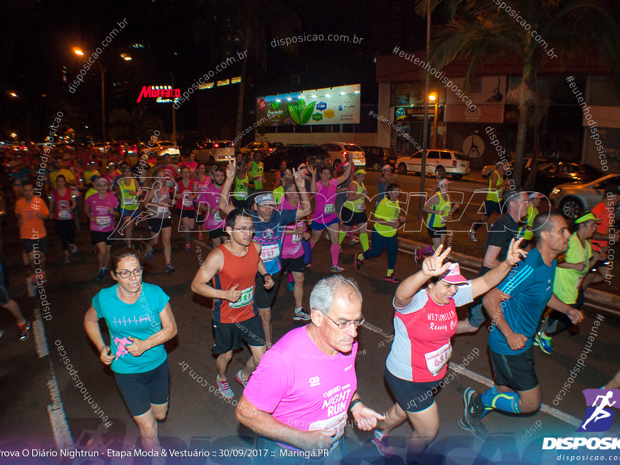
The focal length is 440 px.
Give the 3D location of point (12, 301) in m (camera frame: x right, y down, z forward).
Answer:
(-4.16, 0.96, 6.29)

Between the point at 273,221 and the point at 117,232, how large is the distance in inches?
196

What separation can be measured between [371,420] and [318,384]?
395 millimetres

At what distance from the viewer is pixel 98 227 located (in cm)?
839

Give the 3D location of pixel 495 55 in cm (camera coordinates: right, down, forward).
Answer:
(580, -551, 1351)

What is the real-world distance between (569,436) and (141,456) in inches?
152

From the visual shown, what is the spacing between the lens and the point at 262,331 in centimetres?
454

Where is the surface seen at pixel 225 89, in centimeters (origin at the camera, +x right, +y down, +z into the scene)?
(-1018, -1717, 5330)

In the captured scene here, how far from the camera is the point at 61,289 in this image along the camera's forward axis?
8.30m

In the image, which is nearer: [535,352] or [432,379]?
[432,379]

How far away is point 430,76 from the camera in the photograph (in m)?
13.3

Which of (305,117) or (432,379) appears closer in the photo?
(432,379)

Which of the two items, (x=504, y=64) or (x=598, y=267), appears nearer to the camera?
(x=598, y=267)

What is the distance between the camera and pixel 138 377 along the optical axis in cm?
348

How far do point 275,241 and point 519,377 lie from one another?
3059 millimetres

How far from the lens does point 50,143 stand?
24.1 meters

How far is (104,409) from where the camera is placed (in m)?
4.65

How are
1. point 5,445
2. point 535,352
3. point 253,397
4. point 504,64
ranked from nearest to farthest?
point 253,397, point 5,445, point 535,352, point 504,64

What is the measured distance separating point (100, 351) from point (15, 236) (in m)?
11.7

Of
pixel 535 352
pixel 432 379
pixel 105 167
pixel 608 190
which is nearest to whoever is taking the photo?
pixel 432 379

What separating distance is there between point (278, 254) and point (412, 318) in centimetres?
258

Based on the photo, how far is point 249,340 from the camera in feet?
14.6

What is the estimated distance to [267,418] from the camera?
2.35m
